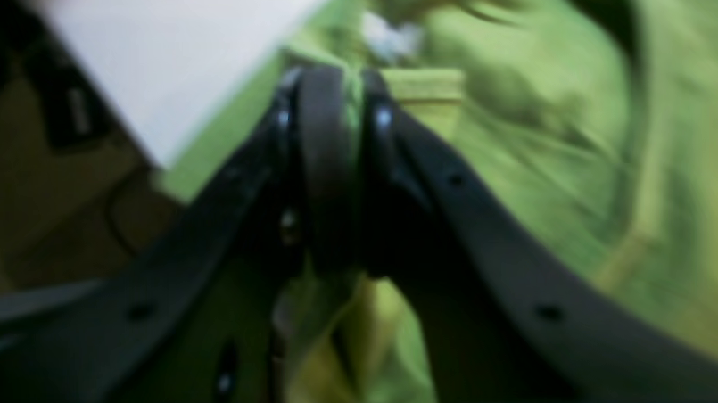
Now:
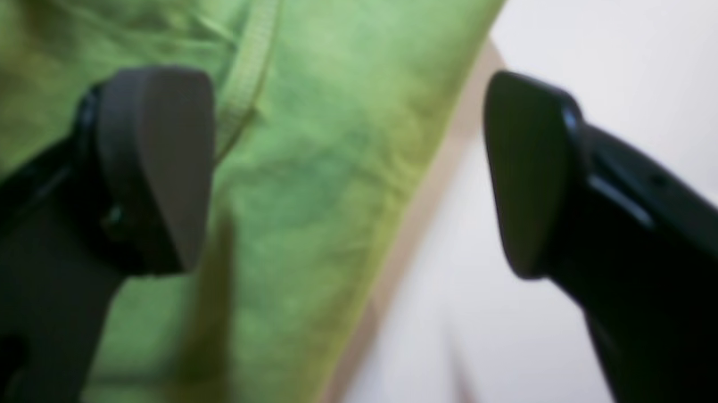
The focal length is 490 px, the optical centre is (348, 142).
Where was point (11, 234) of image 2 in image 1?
on the gripper
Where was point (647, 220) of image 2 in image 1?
on the gripper
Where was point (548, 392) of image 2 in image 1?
out of view
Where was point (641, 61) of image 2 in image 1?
out of view
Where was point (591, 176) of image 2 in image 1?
on the gripper
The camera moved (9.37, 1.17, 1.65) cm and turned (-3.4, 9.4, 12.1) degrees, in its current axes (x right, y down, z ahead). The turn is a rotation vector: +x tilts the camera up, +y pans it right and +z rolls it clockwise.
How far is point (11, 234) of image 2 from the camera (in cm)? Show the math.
In image 1: it moves with the camera, so can't triangulate
Depth by eye ≈ 6.1 cm
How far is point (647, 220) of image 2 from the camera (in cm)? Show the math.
In image 1: it moves with the camera, so can't triangulate
Depth by eye ≈ 6.3 cm
